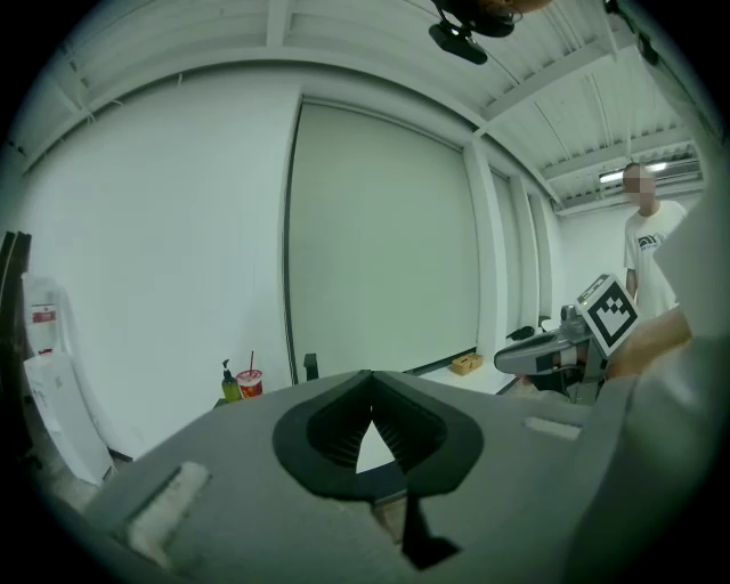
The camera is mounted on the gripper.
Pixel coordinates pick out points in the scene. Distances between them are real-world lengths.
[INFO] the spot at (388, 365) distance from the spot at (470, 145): 81.4 inches
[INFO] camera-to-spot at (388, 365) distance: 41.9 inches
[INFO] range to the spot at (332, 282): 37.2 inches
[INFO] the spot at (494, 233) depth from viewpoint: 47.5 inches
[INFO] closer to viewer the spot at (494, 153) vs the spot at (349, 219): The spot at (349, 219)
